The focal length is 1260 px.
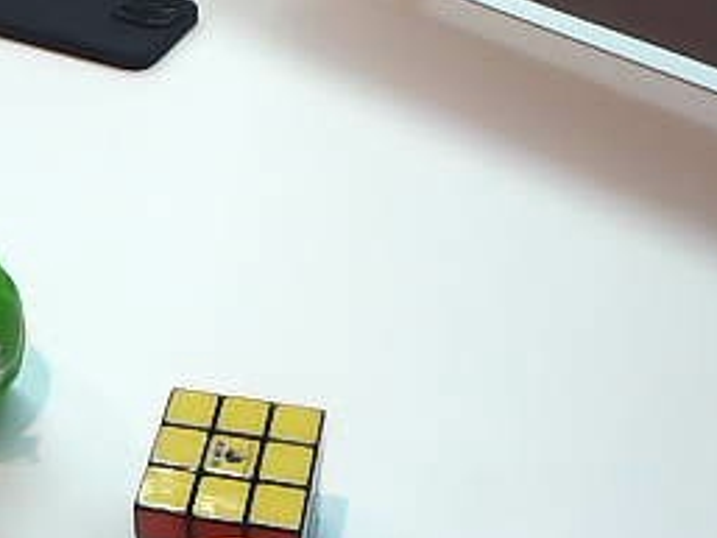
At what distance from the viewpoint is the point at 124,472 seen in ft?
1.671

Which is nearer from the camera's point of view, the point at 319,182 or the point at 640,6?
the point at 319,182

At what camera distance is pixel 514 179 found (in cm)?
67.7

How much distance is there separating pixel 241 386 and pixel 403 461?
7.7cm

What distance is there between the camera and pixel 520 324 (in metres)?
0.591

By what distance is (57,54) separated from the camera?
0.752m

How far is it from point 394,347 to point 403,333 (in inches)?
0.43

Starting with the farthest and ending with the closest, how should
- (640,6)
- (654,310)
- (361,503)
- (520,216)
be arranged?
(640,6)
(520,216)
(654,310)
(361,503)

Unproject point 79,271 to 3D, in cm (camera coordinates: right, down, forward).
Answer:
(-13.4, 0.2, 60.2)

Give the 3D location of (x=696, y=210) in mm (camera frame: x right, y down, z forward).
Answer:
(170, -31, 666)

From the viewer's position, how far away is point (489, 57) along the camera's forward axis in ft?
2.536

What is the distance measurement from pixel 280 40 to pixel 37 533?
387mm

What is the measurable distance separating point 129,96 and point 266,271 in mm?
174

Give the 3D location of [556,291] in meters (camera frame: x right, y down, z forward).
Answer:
(0.092, 0.010, 0.612)

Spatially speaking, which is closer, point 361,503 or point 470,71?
point 361,503

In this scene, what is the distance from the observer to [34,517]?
49.0 cm

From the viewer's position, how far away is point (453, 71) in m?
0.760

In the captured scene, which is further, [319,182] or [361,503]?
[319,182]

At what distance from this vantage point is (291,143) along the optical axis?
2.270 ft

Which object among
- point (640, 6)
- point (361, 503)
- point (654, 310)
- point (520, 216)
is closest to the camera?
point (361, 503)

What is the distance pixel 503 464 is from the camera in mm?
527

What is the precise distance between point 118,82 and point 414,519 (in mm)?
347

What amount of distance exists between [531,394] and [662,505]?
0.235 ft
